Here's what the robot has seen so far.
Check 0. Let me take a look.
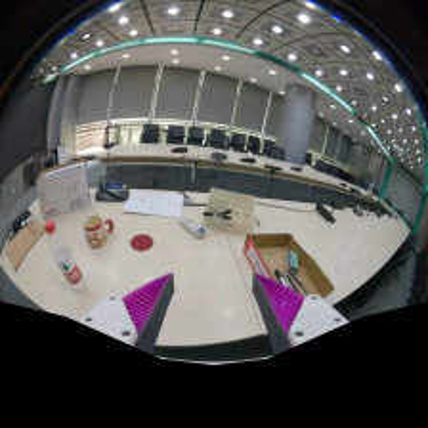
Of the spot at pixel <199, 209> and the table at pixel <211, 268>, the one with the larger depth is the spot at pixel <199, 209>.
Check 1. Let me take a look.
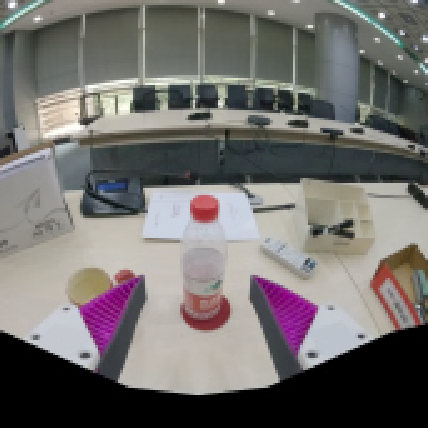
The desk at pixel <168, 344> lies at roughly 30.9cm from the camera.
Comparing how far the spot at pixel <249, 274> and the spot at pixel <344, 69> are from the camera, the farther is the spot at pixel <344, 69>.
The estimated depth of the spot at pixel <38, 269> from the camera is 38.6cm.
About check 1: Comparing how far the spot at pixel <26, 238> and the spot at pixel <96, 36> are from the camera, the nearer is the spot at pixel <26, 238>.
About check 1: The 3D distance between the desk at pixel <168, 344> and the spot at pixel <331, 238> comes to 42.0cm.
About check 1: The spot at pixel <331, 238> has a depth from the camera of 47.3cm.
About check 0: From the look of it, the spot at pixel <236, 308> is 41.2cm from the camera.
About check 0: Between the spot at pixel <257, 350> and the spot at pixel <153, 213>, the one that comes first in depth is the spot at pixel <153, 213>.
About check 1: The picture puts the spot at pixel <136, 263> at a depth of 45.0cm.
